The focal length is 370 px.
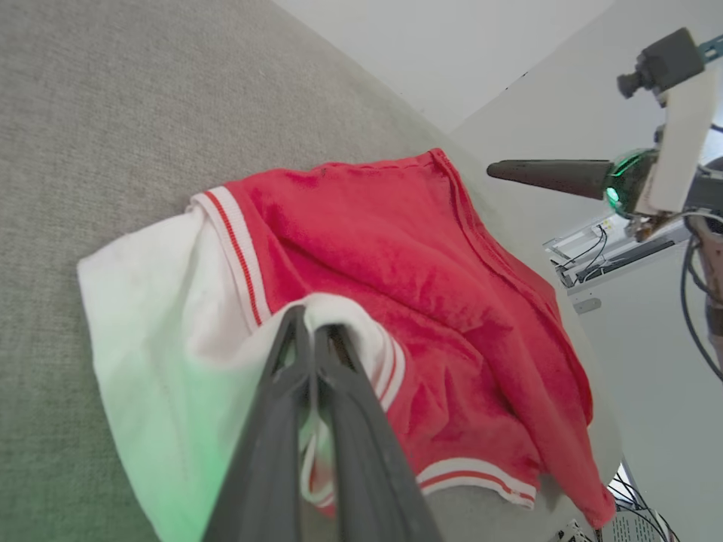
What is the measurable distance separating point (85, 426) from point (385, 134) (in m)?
0.276

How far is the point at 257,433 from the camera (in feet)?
0.202

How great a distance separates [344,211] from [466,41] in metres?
0.570

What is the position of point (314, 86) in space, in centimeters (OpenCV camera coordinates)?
(-3.3, -13.1, 25.9)

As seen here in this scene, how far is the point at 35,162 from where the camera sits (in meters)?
0.110

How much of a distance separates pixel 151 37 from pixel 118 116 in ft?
0.205

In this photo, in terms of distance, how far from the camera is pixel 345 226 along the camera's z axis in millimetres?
198

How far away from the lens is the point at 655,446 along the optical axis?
1.494 meters

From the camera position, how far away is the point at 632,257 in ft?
5.456

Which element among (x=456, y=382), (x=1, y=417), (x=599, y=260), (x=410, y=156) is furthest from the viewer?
(x=599, y=260)

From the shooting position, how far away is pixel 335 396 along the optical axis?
0.232ft

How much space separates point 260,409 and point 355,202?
0.171 metres

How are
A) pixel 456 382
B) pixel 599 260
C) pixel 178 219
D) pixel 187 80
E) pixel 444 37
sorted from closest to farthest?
pixel 178 219 < pixel 187 80 < pixel 456 382 < pixel 444 37 < pixel 599 260

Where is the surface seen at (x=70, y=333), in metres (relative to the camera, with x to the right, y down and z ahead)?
(-0.088, 0.019, 0.103)

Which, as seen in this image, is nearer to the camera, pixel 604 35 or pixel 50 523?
pixel 50 523

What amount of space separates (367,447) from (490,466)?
0.211 metres

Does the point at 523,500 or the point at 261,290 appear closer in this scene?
the point at 261,290

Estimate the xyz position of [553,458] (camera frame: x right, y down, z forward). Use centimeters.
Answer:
(13.0, 12.8, 27.5)

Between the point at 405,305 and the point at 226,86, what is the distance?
0.157 meters

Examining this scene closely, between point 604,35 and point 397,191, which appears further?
point 604,35

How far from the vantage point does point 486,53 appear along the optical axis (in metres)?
0.658

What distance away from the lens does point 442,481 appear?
206 millimetres

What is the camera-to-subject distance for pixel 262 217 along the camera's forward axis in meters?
0.165
